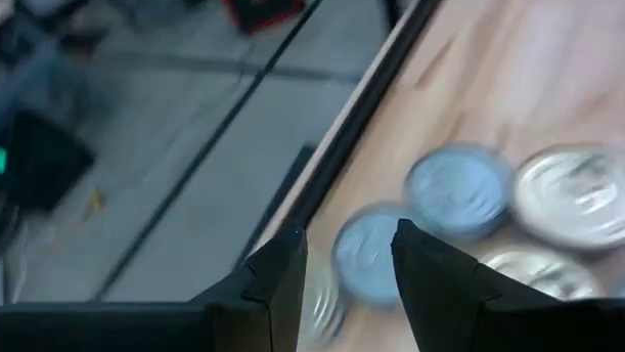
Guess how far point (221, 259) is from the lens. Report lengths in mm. Somewhere near 1446 mm.
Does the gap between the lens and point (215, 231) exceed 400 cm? No
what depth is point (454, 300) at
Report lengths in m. About 0.064 m.
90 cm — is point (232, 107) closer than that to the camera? No
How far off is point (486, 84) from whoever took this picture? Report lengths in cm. Its depth is about 38.2 cm.
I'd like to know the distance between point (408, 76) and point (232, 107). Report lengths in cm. approx 174.7 cm
